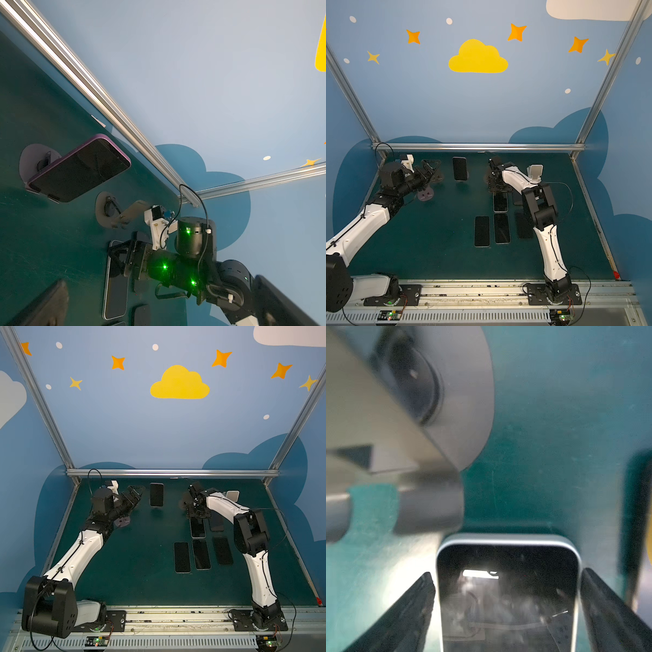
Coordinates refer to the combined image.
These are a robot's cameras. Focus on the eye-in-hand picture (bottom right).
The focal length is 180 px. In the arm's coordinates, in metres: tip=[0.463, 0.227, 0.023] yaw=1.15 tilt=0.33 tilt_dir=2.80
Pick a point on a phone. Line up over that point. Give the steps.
Phone: at (508, 607)
Spot straight below the gripper: (501, 580)
Offset right in the image ≈ 0.003 m
Offset up in the image ≈ -0.015 m
Image right, in the arm's axes = (cos(yaw), sin(yaw)) = (cos(1.15), sin(1.15)) = (0.408, 0.913)
Image up, in the arm's axes = (-sin(yaw), cos(yaw)) = (-0.913, 0.408)
Move = offset right * image right + offset up * image up = 0.003 * (0.408, 0.913) + (-0.015) * (-0.913, 0.408) = (0.015, -0.003) m
New position = tip + move = (0.463, 0.227) + (0.015, -0.003) = (0.478, 0.224) m
Distance to move = sqrt(0.015^2 + (-0.003)^2) = 0.015 m
Lined up to begin with (within 0.02 m)? 0.015 < 0.02, so yes
